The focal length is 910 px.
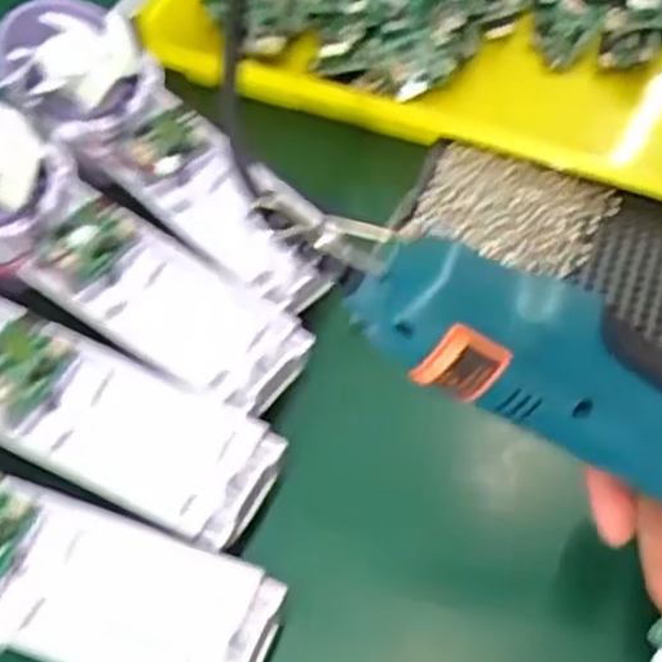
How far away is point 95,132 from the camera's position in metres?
0.381

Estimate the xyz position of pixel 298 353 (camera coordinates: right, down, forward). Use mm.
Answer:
(-11, 8, 325)

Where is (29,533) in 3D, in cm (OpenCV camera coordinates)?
(-9.2, 6.2, 28.8)

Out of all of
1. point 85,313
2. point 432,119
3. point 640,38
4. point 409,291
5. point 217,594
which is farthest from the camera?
point 640,38

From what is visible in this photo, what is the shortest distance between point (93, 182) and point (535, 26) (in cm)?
22.9

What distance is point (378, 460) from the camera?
0.421 metres

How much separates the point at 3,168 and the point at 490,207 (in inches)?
7.44

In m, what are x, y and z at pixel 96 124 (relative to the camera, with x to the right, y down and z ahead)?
(-0.095, -0.084, 0.381)

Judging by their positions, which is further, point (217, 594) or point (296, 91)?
point (296, 91)

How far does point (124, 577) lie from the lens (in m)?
0.281

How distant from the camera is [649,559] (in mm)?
256

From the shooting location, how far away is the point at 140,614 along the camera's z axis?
274mm

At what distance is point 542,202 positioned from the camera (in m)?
0.372

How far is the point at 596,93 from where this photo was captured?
427mm

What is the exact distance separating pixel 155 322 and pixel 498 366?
0.162m

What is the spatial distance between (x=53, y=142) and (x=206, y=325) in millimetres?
102

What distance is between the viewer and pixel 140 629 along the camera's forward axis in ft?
0.890

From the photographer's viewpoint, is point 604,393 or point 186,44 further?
point 186,44

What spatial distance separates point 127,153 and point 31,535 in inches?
6.24

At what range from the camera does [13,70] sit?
0.384 metres

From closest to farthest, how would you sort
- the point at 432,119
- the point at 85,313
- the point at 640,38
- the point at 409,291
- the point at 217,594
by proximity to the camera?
the point at 409,291 < the point at 217,594 < the point at 85,313 < the point at 432,119 < the point at 640,38

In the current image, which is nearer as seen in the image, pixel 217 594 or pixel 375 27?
pixel 217 594

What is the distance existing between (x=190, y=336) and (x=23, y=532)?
92mm
